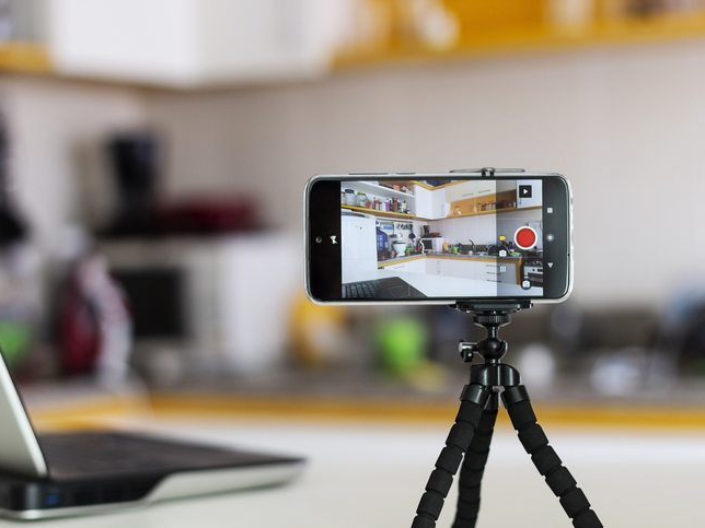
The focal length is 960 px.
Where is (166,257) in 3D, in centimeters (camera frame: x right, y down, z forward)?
(-54, -2, 284)

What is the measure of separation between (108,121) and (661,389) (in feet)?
6.78

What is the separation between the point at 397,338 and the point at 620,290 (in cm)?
68

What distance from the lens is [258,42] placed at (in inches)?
112

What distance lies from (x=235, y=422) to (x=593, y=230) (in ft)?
3.81

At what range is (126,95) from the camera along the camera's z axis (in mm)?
3380

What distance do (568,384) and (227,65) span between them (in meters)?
1.41

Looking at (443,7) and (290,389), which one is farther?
(443,7)

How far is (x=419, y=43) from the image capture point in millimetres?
2671

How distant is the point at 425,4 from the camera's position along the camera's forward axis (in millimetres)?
2823

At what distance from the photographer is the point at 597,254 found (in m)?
2.77

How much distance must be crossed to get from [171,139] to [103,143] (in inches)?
11.1

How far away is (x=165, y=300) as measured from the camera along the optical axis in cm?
280

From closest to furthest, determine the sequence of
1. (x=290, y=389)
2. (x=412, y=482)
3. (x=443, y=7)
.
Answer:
(x=412, y=482), (x=290, y=389), (x=443, y=7)

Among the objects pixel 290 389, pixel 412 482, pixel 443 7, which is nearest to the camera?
pixel 412 482

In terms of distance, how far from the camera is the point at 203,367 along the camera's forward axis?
275 cm

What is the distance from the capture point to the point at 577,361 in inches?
103

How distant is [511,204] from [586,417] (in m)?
1.55

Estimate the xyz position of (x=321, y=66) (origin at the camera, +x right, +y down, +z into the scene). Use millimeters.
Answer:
(-90, -569, 2773)

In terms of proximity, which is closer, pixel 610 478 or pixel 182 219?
pixel 610 478

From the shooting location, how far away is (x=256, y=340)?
9.38 ft

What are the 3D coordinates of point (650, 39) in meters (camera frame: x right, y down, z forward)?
(0.79, -0.59, 2.53)

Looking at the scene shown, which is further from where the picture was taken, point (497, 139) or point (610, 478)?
point (497, 139)
